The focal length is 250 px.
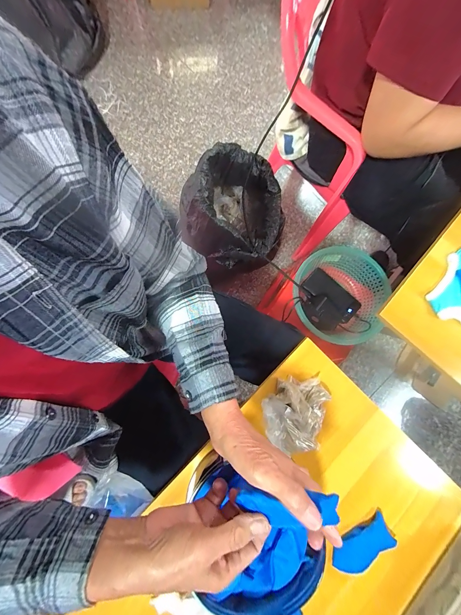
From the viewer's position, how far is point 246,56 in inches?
46.37

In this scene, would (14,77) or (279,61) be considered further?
(279,61)

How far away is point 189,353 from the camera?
298mm

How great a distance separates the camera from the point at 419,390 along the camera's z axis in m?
0.934

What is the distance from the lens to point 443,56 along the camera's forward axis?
1.175 feet

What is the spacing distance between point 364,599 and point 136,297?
0.578 meters

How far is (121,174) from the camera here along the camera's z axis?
217mm

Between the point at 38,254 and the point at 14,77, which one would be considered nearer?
the point at 14,77

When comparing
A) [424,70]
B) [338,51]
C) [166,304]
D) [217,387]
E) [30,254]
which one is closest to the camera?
[30,254]

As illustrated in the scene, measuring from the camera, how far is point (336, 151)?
22.53 inches

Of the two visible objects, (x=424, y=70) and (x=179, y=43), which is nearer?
(x=424, y=70)

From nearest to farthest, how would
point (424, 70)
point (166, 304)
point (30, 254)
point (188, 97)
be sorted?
point (30, 254), point (166, 304), point (424, 70), point (188, 97)

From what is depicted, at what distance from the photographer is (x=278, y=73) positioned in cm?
116.0

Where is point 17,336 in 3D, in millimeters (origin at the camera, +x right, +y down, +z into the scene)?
(-147, 20, 169)

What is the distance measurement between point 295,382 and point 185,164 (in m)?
1.025

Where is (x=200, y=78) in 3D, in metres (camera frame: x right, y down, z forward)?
(-0.142, -1.067, 1.144)

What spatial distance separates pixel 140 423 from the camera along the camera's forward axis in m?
0.450

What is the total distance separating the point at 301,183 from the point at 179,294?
97.7cm

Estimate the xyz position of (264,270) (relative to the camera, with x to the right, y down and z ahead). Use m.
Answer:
(0.135, -0.150, 0.985)

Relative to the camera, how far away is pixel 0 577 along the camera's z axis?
0.221 metres

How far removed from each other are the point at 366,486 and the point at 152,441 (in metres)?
0.364

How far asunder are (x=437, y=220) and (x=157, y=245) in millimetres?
730

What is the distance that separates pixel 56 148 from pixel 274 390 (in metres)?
0.395
